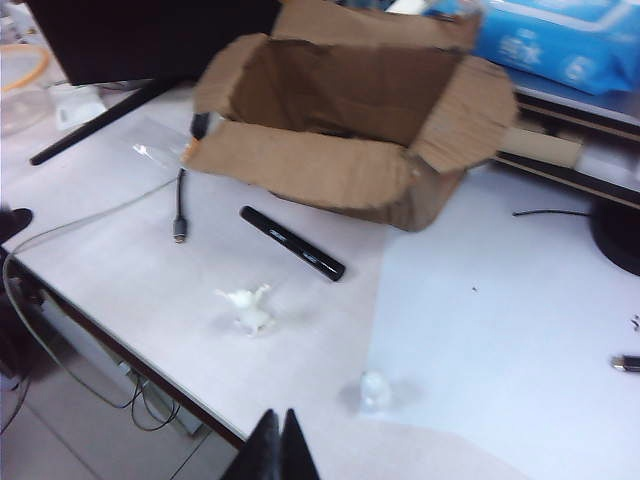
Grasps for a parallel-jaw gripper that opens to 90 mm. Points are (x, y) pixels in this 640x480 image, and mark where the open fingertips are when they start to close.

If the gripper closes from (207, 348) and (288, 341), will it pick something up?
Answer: No

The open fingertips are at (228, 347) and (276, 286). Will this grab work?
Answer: Yes

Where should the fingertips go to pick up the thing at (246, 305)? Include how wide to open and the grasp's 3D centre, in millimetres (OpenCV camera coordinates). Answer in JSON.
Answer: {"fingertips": [[210, 319], [288, 311]], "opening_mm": 66, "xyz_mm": [-65, 65, 386]}

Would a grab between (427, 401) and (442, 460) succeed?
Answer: No

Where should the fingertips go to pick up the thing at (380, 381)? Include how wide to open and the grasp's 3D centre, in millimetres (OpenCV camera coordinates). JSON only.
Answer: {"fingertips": [[373, 370], [377, 423]], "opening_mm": 41, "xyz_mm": [38, 119, 345]}

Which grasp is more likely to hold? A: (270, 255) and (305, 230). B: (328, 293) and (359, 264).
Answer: A

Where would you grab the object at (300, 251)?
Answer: [[276, 253], [301, 233]]

